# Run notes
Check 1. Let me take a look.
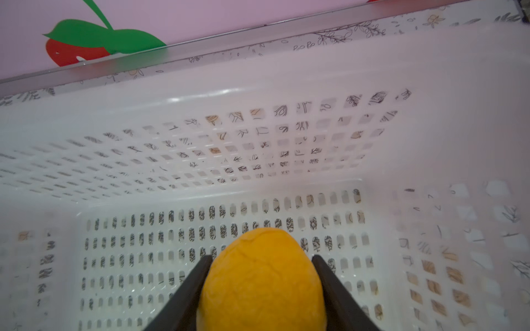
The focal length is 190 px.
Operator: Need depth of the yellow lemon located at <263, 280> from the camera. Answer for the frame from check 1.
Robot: 70 millimetres
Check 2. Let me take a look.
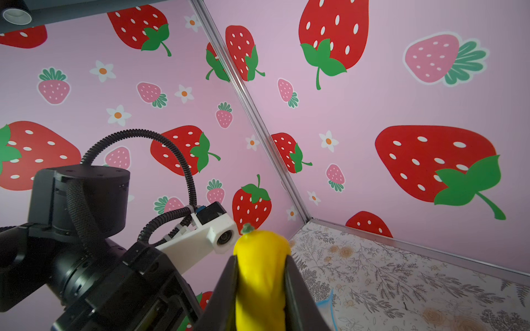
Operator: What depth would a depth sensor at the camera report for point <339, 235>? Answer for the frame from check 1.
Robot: 153 millimetres
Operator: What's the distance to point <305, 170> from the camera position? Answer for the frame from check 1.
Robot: 145 millimetres
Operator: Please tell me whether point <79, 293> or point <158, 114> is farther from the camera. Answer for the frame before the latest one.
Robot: point <79, 293>
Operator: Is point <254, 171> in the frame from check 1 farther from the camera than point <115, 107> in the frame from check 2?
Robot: no
